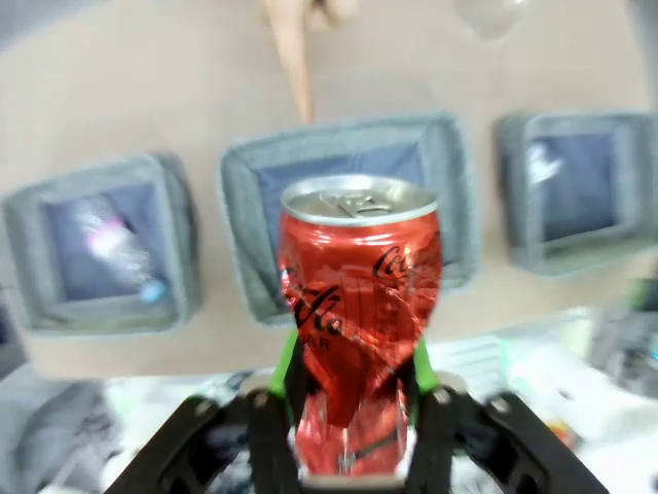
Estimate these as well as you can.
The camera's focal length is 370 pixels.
(1) How far is the spot at pixel <422, 106> from where the picture was taken (centimetres)? Number only.
Solution: 46.4
(2) Guess how far the spot at pixel <365, 318> is from the lens. Measure in centimetres. Number only.
Solution: 11.2
(3) In this photo, does the spot at pixel <314, 85> lie less than 70 cm from the point the shot was taken from?
Solution: Yes
(4) how far away is the spot at pixel <147, 180> from the camera in this shot
Measure in centimetres. Number only.
Solution: 45.1
